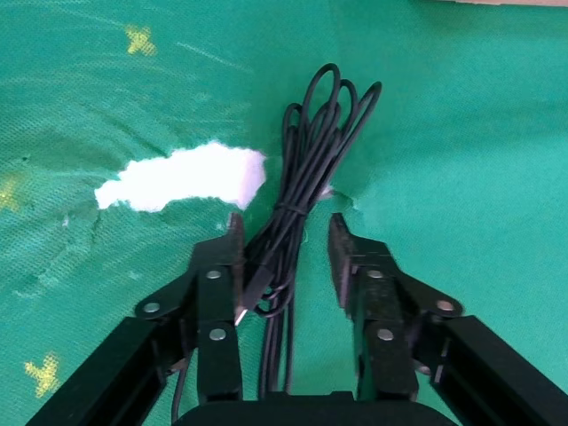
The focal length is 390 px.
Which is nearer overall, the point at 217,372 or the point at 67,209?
the point at 217,372

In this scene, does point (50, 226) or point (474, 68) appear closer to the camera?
point (50, 226)

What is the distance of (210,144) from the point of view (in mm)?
174

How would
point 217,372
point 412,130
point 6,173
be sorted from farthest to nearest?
point 412,130 → point 6,173 → point 217,372

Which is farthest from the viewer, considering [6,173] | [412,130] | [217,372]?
[412,130]

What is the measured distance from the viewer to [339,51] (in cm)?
19.8

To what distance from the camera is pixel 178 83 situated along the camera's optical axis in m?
0.173

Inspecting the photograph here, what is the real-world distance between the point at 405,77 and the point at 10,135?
0.188 m

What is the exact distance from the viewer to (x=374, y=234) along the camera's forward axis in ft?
0.635

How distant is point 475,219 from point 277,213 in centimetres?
11.6

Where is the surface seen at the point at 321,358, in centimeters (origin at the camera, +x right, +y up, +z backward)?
(1.7, -6.8, -18.1)

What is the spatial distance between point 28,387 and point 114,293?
0.047m

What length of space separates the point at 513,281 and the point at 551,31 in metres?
0.154

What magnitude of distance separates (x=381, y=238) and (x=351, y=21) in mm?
112

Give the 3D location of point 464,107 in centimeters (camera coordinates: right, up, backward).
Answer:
(9.9, 5.8, -21.8)

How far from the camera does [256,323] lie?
6.78 inches

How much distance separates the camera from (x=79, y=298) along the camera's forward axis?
0.152m

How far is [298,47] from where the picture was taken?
7.53 inches

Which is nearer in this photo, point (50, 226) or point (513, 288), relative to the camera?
point (50, 226)

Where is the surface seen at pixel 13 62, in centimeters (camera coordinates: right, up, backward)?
(-11.2, 6.2, -15.3)

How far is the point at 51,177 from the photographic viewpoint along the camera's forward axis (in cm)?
15.4

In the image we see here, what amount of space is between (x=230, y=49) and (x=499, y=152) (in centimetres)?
15.7

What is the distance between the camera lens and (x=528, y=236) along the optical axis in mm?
223
